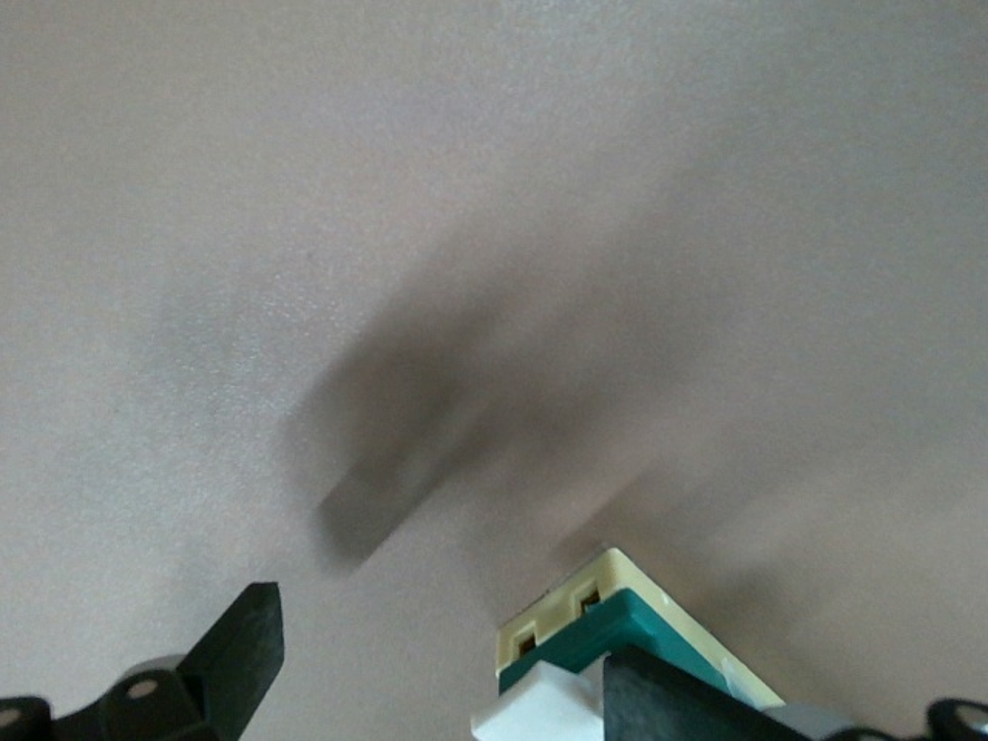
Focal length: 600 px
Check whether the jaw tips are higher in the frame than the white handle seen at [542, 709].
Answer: yes
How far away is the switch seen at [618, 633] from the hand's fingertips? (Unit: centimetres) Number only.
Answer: 4.8
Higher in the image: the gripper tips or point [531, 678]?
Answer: the gripper tips
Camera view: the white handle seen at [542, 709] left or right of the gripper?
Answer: right
